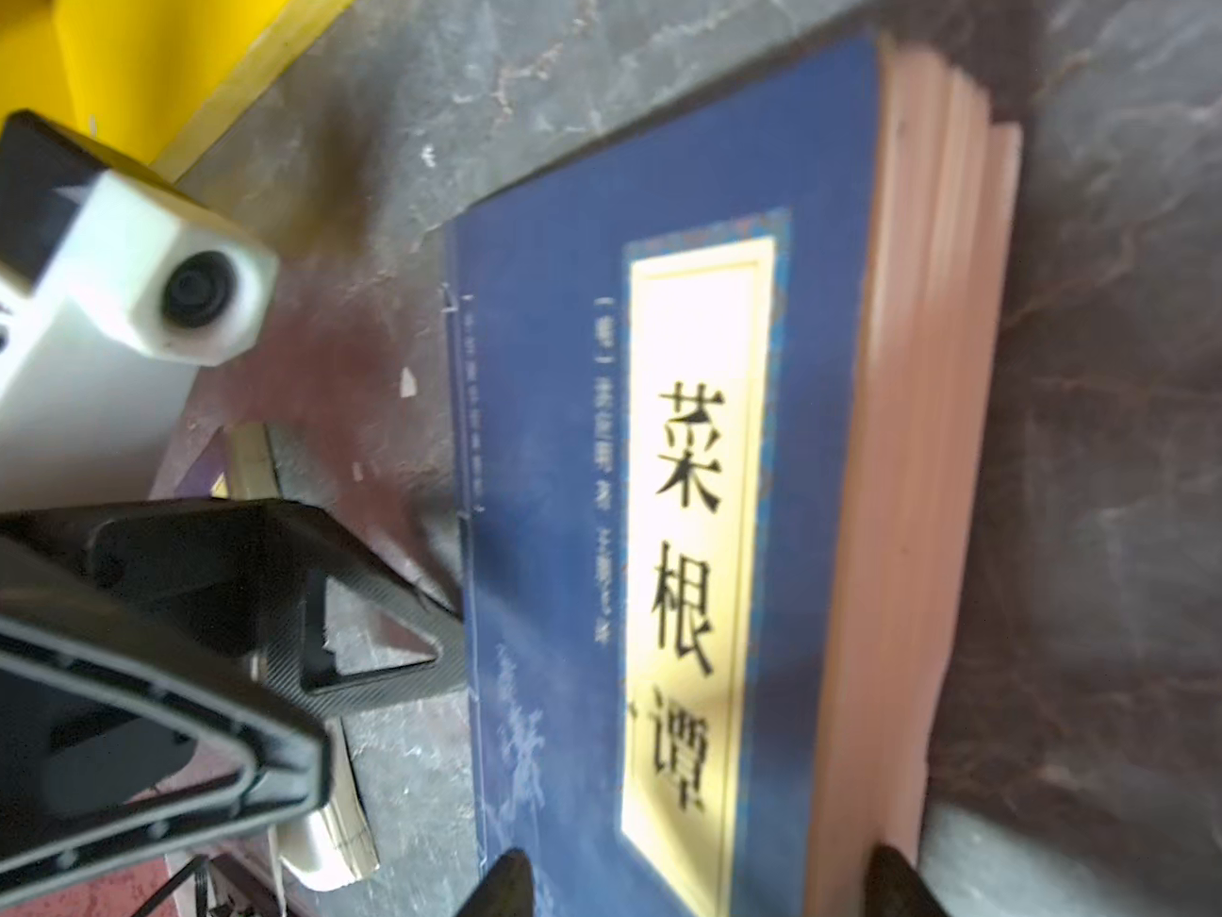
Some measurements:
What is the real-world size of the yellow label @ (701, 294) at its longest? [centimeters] 9.2 centimetres
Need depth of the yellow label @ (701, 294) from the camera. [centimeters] 8.4 centimetres
